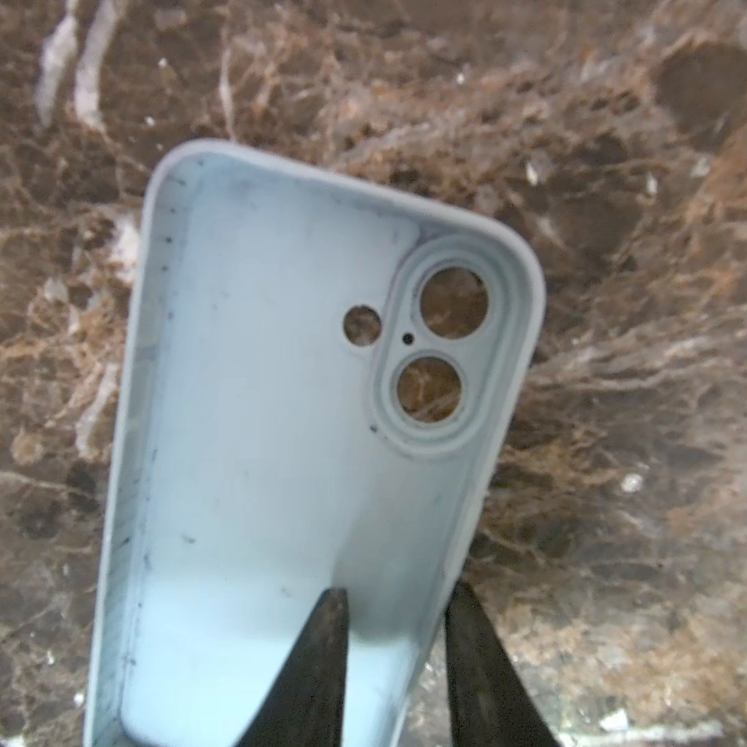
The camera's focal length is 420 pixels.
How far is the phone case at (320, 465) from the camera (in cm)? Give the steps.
Physical span ≈ 8.0 cm
Edges: (115, 439), (485, 487)
Span in the image = sqrt((485 - 115)^2 + (487 - 439)^2) = 373 px
Distance = focal length * physical span / span in the image = 420 * 8.0 / 373 = 9.0 cm
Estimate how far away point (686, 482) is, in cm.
8.8
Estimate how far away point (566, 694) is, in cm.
10.1
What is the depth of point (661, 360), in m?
0.08
